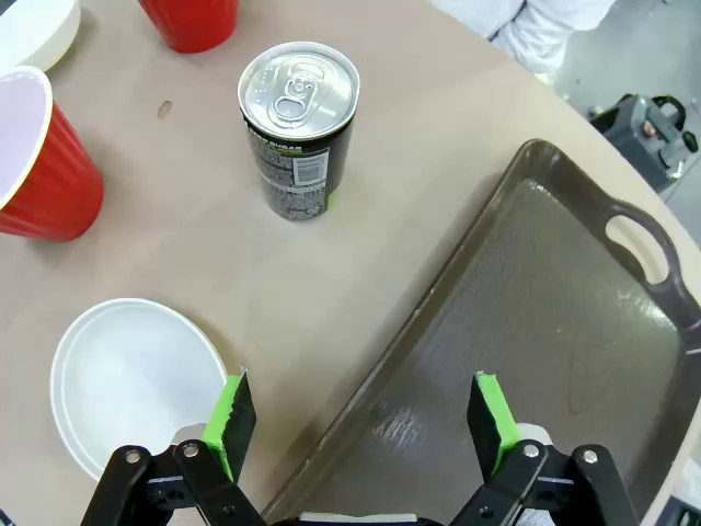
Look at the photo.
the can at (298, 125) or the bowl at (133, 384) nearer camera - the can
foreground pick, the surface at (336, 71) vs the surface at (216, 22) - the surface at (336, 71)
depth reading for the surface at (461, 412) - 24.6 centimeters
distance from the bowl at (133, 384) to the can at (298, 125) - 19.6 centimeters
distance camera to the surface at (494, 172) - 28.3 centimeters
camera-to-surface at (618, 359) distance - 26.6 centimeters
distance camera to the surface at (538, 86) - 30.7 centimeters
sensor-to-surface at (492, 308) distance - 26.1 centimeters
